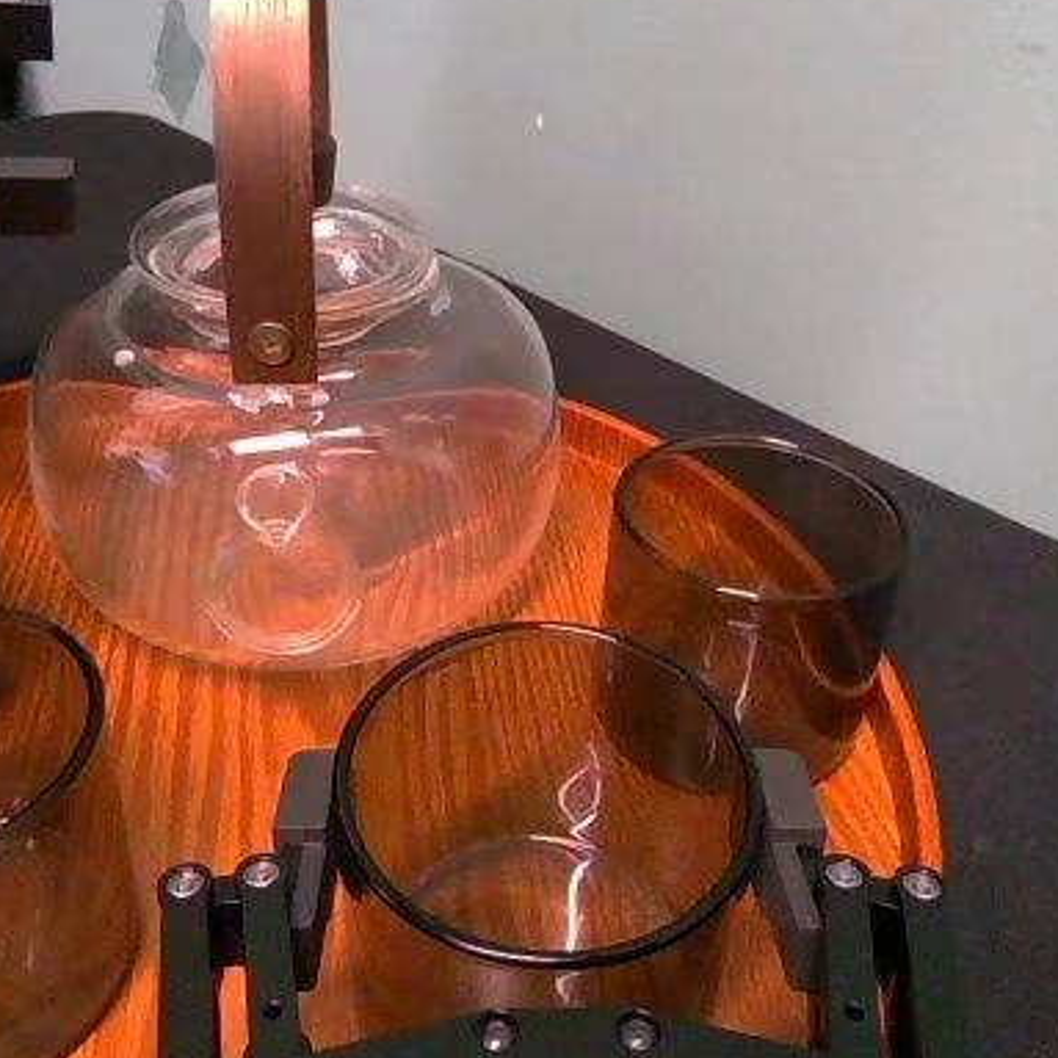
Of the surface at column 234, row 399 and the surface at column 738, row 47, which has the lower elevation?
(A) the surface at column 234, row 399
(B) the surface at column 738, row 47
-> (A)
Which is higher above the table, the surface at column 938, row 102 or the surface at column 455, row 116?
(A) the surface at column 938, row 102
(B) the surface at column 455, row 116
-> (A)
